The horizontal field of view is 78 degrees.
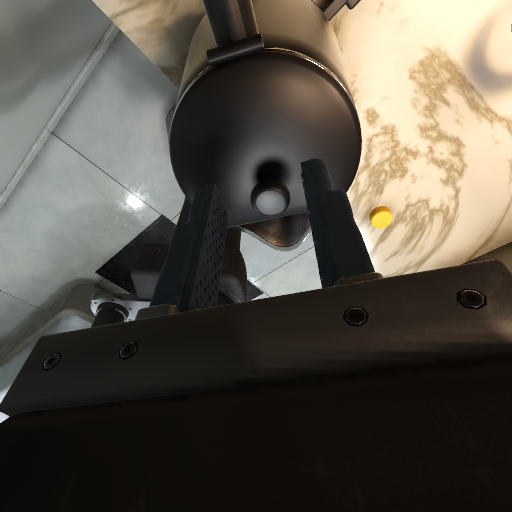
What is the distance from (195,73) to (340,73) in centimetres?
8.4

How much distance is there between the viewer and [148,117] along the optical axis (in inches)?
47.77

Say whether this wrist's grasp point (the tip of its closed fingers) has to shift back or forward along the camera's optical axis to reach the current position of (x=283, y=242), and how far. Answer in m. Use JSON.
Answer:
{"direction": "forward", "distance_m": 0.101}

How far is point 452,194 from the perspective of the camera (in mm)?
440

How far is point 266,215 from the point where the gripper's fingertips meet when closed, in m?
0.042

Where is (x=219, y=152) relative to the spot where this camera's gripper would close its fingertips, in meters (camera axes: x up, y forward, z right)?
(0.030, 0.034, -0.024)

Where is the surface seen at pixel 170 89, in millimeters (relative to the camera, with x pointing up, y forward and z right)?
(603, 1145, -310)

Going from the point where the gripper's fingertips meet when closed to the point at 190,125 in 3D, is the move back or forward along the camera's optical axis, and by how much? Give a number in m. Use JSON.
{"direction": "forward", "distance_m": 0.026}

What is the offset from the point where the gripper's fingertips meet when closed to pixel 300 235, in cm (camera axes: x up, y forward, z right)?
(-1.5, 9.4, 3.2)

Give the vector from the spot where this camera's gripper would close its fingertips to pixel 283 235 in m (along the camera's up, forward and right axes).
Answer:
(-0.015, 0.103, 0.019)

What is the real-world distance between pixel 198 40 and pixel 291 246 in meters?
0.168

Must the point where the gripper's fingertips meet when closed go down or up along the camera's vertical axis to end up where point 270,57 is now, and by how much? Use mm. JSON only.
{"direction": "up", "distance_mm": 67}

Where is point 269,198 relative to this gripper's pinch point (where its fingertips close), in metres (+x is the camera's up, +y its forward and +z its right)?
(0.002, 0.033, 0.005)

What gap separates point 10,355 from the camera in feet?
6.445

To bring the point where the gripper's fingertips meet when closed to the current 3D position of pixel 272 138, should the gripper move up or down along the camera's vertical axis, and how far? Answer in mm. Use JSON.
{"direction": "up", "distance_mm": 35}

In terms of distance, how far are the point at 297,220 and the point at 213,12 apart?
0.474 feet

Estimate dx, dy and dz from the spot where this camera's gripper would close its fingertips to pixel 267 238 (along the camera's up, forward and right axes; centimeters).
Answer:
(-1.7, 9.7, 0.6)

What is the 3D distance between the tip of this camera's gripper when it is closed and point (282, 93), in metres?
0.056

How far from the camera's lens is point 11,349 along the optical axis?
1.940 m

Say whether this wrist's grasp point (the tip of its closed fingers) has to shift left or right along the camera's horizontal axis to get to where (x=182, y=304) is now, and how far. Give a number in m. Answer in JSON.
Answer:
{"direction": "left", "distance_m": 0.025}
